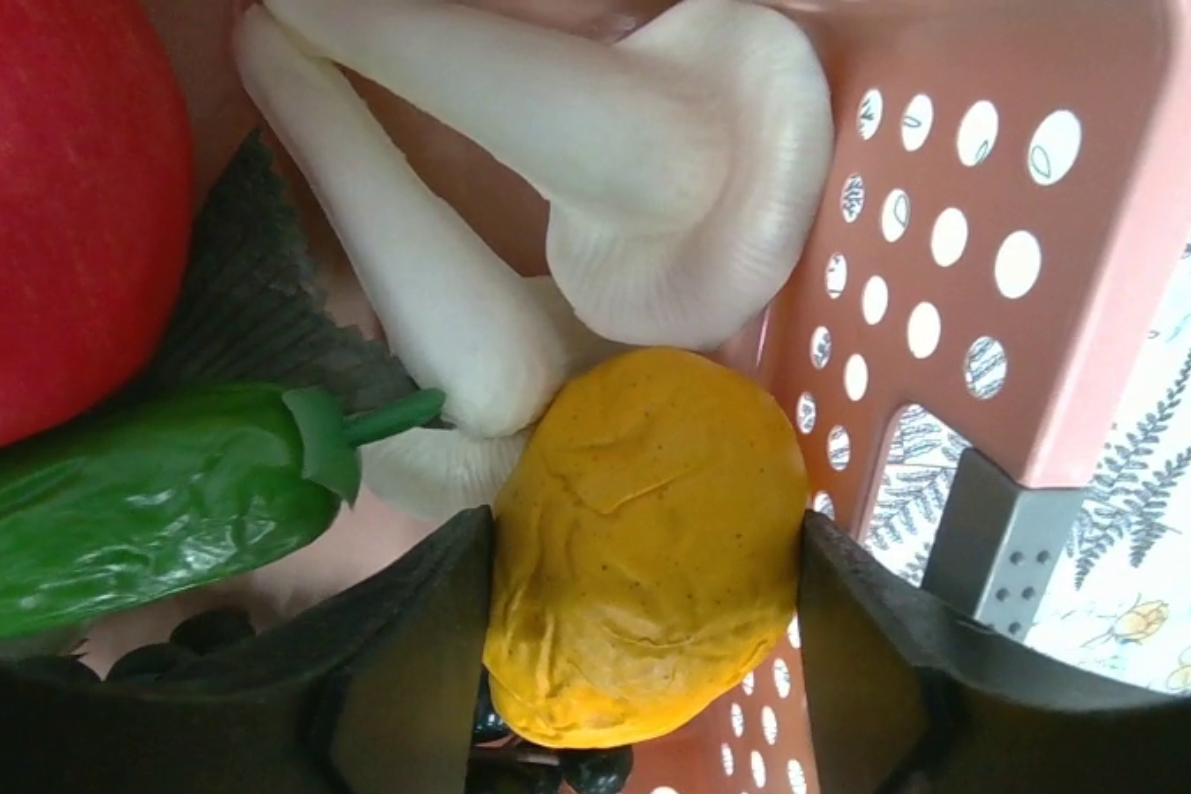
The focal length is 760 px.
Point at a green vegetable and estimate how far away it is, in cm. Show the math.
Location: (184, 486)
Opposite edges: (138, 403), (190, 586)
Size in the image = sqrt((190 - 138)^2 + (586 - 403)^2) = 190 px
Physical size ≈ 2.8 cm
Depth = focal length * physical size / size in the image = 760 * 2.8 / 190 = 11.2 cm
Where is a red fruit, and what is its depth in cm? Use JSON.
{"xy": [43, 115], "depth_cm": 8.9}
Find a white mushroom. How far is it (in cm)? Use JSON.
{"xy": [662, 127], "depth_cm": 13.1}
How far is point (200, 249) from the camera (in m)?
0.133
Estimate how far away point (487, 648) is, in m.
0.134
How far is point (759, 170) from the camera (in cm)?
13.6
